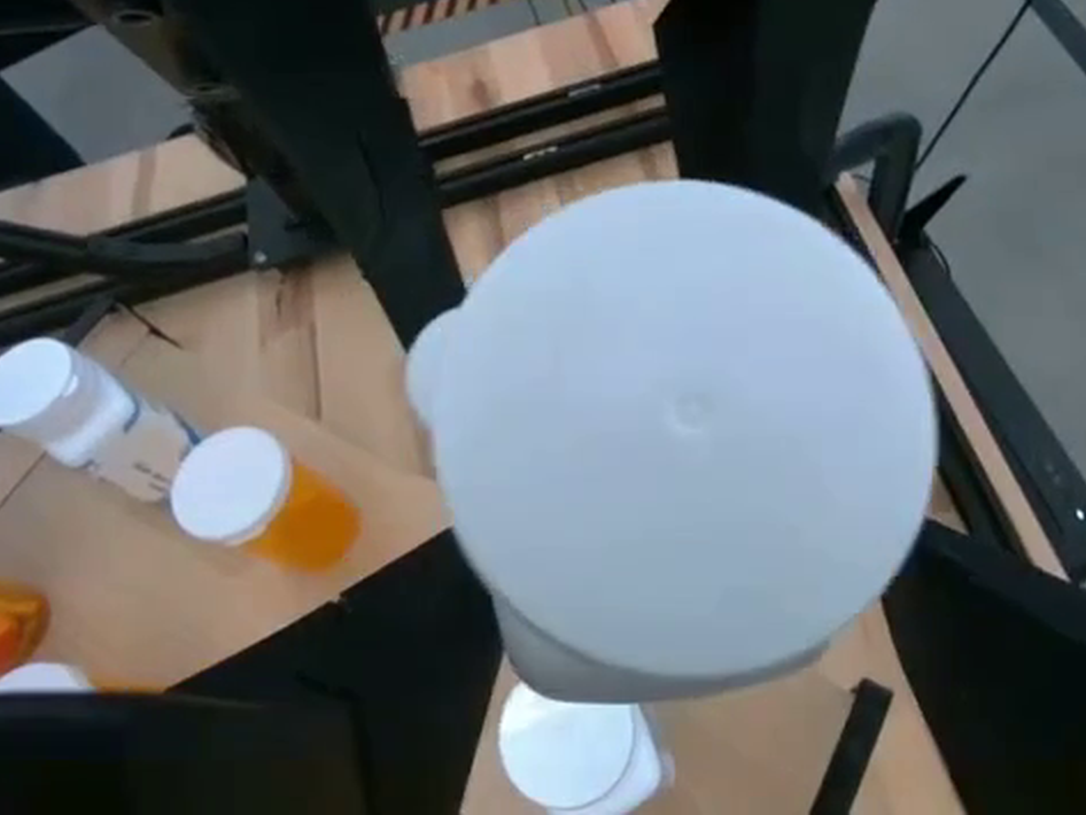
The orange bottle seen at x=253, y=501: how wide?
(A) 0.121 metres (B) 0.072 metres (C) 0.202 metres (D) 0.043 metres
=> (D) 0.043 metres
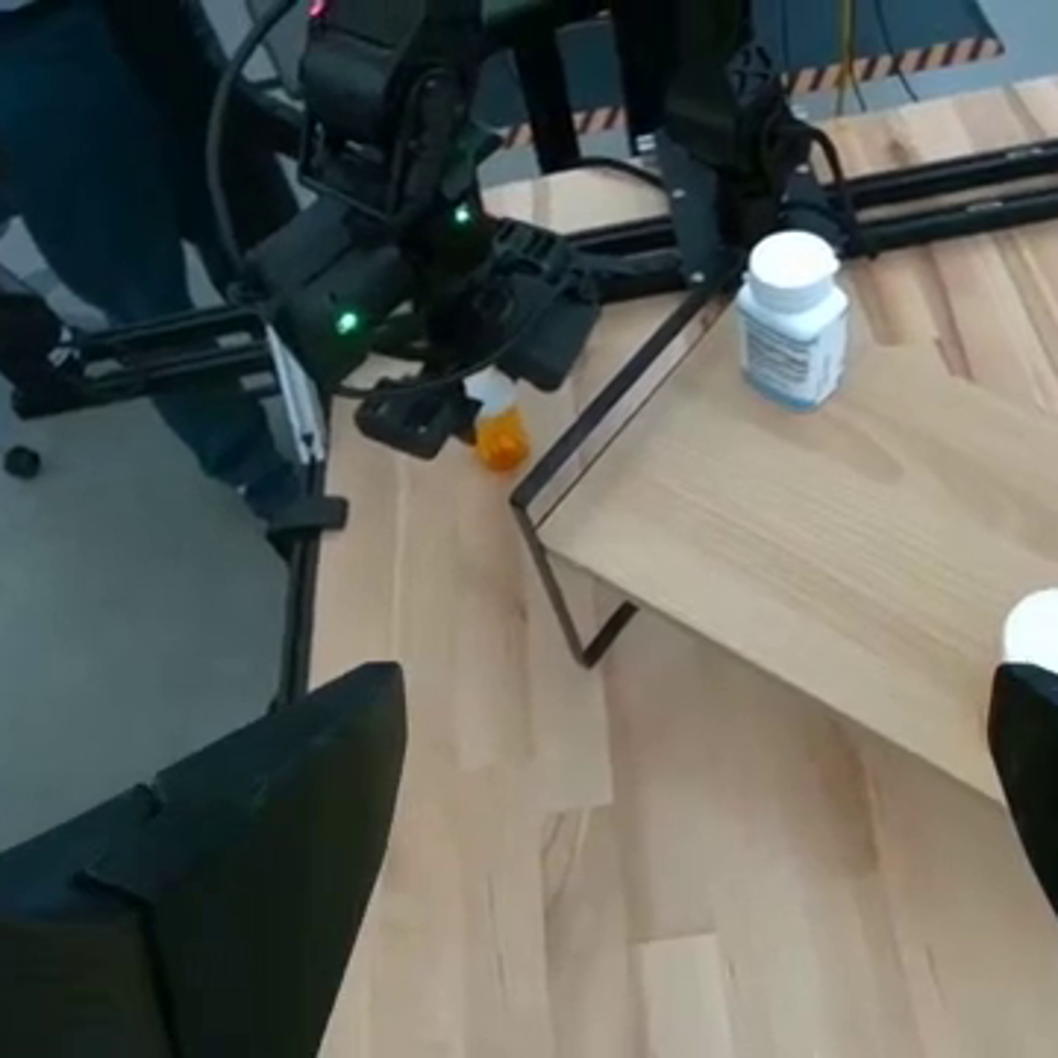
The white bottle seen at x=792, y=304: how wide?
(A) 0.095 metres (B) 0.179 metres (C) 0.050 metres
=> (C) 0.050 metres
